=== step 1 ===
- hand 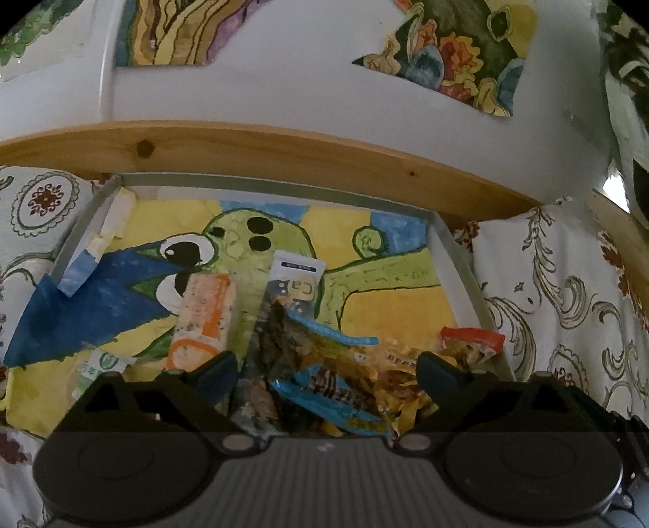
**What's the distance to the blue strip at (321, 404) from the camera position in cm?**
15.0

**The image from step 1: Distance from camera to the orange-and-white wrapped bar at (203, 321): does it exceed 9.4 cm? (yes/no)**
Yes.

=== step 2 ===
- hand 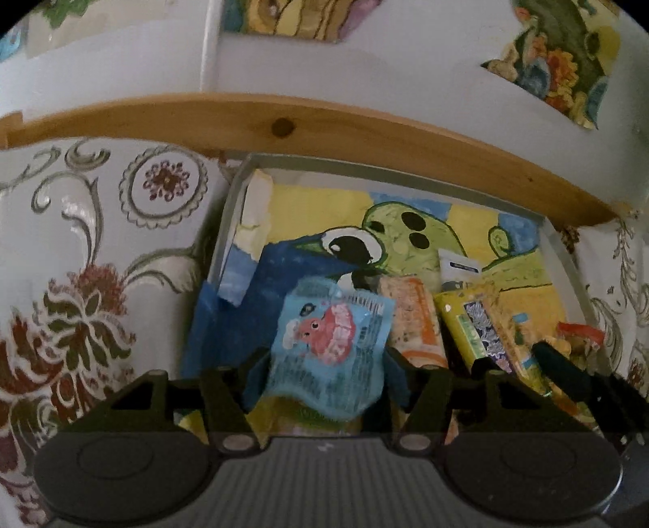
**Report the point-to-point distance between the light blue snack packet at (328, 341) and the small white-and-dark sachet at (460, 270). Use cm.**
16.0

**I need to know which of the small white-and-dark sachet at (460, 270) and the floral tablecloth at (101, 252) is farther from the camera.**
small white-and-dark sachet

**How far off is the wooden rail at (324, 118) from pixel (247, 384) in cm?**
23.1

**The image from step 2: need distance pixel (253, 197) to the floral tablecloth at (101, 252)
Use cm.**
13.3

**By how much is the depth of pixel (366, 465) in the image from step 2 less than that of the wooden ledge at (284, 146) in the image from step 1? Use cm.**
21.8

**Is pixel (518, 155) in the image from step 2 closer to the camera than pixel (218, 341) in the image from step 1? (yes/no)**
No.

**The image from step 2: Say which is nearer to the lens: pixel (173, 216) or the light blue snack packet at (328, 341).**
light blue snack packet at (328, 341)

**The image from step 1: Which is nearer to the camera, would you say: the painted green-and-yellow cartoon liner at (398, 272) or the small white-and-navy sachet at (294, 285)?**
small white-and-navy sachet

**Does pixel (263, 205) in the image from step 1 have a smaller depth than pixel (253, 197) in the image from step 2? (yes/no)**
No.

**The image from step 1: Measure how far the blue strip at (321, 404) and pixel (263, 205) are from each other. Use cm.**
20.7

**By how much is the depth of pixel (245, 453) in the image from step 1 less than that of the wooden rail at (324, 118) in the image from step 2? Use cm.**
18.6

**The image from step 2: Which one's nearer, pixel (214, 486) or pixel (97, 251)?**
pixel (214, 486)

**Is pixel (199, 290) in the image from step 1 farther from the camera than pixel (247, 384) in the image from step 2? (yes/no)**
Yes.

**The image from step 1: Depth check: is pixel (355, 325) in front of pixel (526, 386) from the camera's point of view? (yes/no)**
No.

